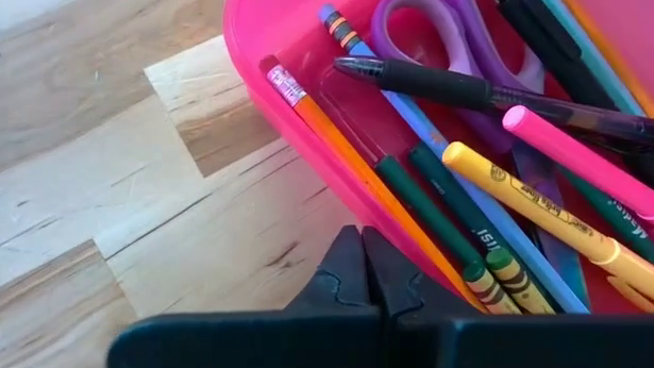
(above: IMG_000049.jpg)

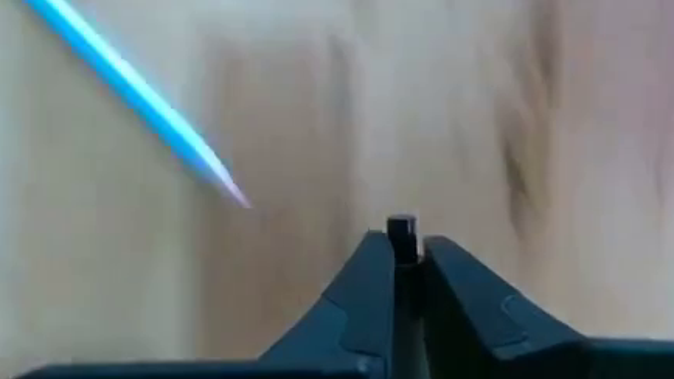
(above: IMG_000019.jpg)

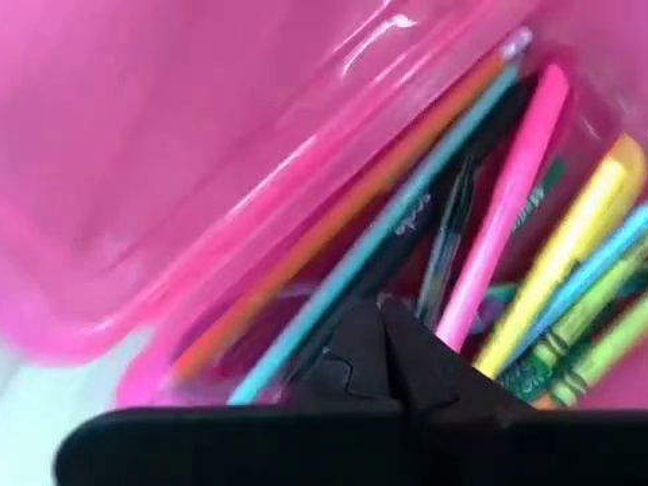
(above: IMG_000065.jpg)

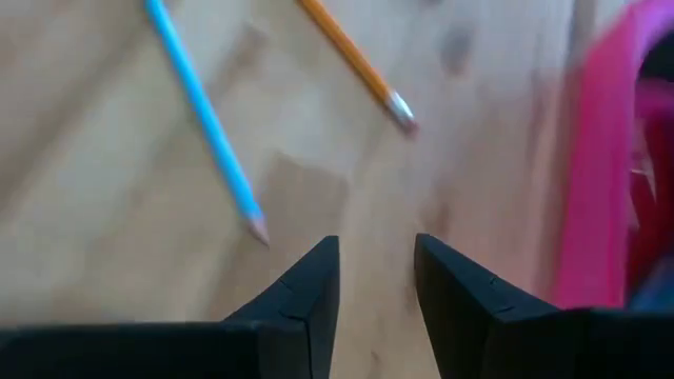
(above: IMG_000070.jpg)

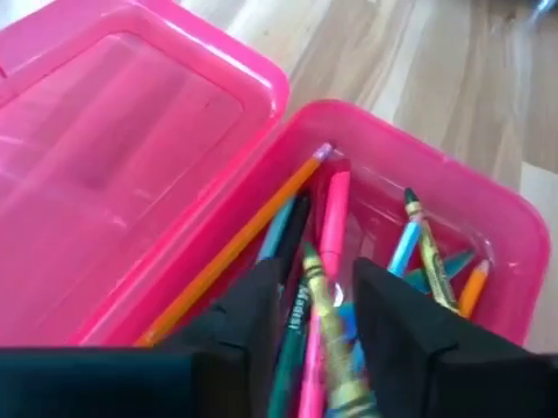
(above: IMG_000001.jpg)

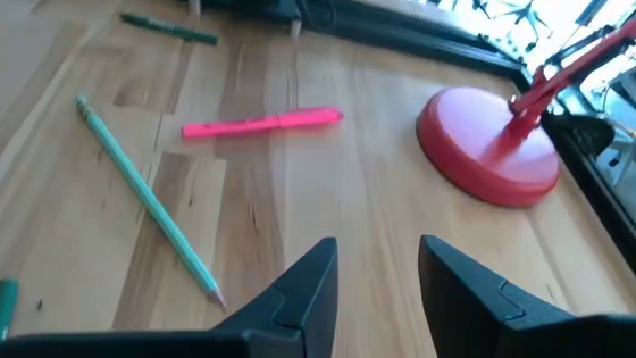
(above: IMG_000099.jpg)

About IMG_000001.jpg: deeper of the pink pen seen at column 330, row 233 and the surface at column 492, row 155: The surface at column 492, row 155.
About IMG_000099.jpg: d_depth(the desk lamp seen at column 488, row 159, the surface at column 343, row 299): 88mm.
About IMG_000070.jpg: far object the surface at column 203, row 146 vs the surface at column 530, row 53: The surface at column 530, row 53.
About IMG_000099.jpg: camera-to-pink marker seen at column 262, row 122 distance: 304mm.
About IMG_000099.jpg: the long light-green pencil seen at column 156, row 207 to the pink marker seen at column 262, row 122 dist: 108mm.
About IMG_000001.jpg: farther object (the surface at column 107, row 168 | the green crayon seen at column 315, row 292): The surface at column 107, row 168.
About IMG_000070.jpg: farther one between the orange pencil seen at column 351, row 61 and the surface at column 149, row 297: The orange pencil seen at column 351, row 61.
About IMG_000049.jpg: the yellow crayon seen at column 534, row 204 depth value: 106mm.
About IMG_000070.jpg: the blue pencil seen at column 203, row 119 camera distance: 164mm.
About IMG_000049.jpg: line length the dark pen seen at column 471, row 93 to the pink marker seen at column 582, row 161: 40mm.
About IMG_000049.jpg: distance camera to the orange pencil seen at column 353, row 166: 108mm.
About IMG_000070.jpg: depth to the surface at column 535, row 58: 208mm.
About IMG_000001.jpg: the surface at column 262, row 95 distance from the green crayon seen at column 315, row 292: 114mm.
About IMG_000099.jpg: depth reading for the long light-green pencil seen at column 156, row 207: 238mm.
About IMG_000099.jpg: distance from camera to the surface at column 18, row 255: 202mm.
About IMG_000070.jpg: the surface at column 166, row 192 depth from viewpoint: 151mm.
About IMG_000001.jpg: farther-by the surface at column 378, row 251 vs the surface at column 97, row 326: 35mm.
